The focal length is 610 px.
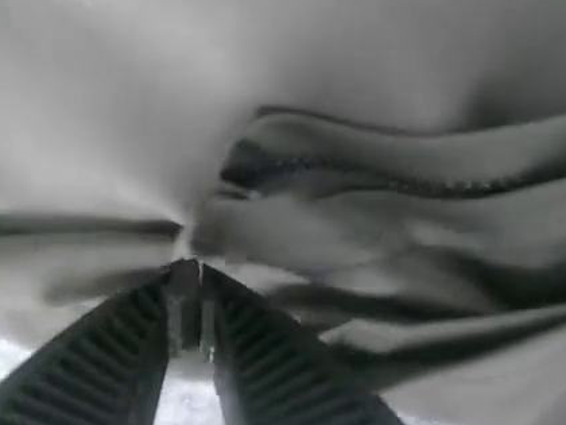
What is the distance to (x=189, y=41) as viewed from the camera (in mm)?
111

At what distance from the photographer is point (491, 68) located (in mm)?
111

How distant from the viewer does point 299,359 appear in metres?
0.102

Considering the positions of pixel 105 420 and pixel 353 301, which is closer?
pixel 105 420

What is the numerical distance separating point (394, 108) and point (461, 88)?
0.49 inches

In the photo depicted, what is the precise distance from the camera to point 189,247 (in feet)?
0.428

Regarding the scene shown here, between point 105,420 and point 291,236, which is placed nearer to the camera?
point 105,420

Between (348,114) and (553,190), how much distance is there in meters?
0.041

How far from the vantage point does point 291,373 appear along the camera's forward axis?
99 mm

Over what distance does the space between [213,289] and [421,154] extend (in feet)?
0.159

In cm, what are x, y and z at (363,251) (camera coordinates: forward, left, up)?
(12.7, -1.6, -0.8)

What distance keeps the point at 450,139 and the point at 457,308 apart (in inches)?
1.51

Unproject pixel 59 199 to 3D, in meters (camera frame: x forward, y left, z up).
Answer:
(0.130, 0.049, 0.003)

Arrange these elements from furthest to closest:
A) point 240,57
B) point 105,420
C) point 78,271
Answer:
point 78,271 → point 240,57 → point 105,420

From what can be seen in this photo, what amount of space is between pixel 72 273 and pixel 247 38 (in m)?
0.065

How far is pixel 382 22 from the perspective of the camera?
0.107 metres

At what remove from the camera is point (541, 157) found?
11.7cm

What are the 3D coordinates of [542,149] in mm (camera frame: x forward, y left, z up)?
(116, -48, 12)

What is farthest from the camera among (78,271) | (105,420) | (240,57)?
(78,271)

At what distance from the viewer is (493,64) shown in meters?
0.111

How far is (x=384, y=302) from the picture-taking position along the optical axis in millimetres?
133

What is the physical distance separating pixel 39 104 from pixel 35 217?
1.13 inches

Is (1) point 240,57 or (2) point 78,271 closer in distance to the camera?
(1) point 240,57
